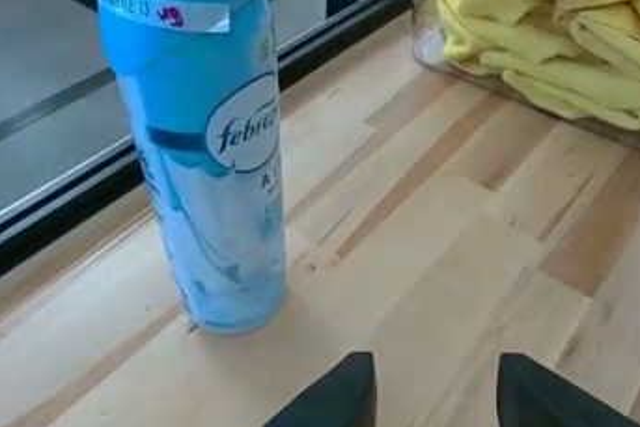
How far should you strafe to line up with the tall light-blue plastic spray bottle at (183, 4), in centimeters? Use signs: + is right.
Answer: -7.4
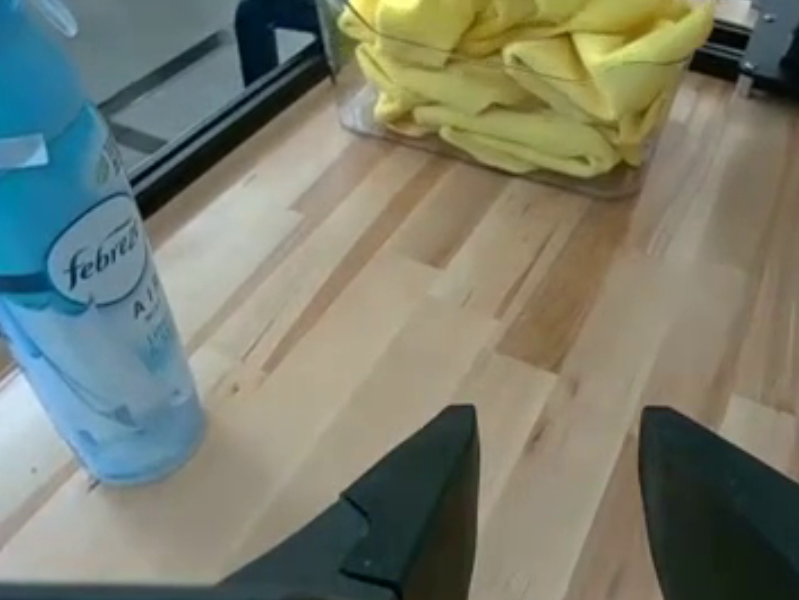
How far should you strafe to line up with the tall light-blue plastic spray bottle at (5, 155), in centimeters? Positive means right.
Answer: -15.2
